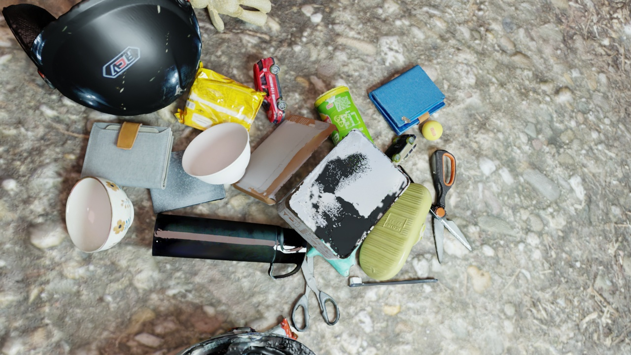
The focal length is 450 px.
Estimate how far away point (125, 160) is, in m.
0.71
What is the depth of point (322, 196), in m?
0.67
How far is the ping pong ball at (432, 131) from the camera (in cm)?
90.7
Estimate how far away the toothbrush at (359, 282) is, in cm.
84.1
